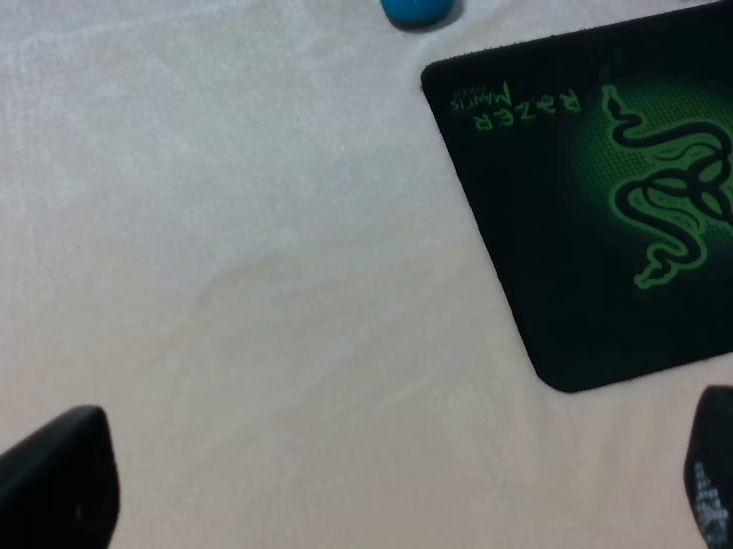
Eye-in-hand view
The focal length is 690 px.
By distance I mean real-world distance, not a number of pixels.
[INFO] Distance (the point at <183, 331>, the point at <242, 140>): 13.8 centimetres
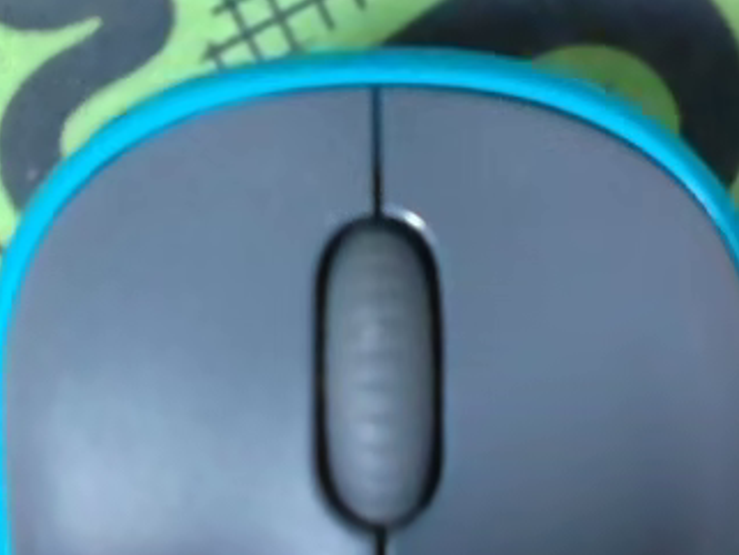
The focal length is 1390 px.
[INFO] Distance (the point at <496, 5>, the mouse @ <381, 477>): 5.8 centimetres
